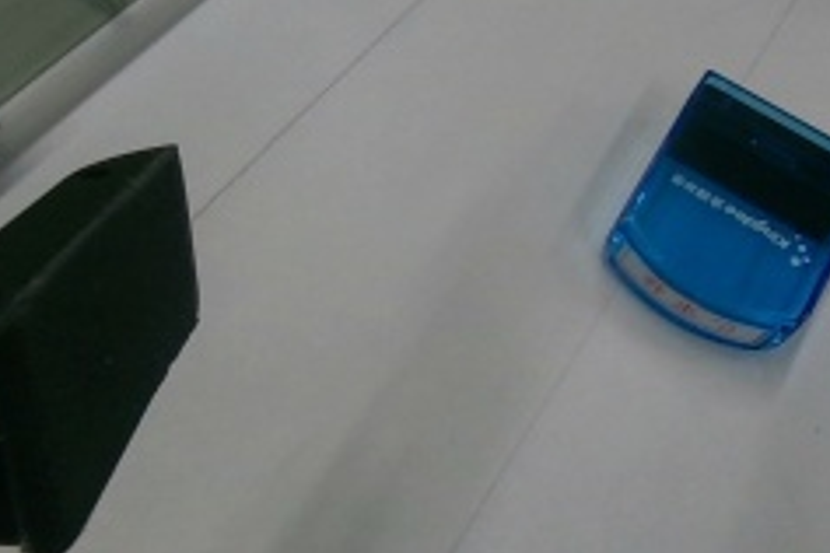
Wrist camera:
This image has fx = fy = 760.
How far off is the small translucent blue box from whoever took this picture? Give it in cm. Reply in plain English. The camera is 17.7 centimetres from the small translucent blue box.
Before I do anything, I need to know how wide the small translucent blue box is. Give it in cm. Reply in plain English. Something like 4.7 centimetres.
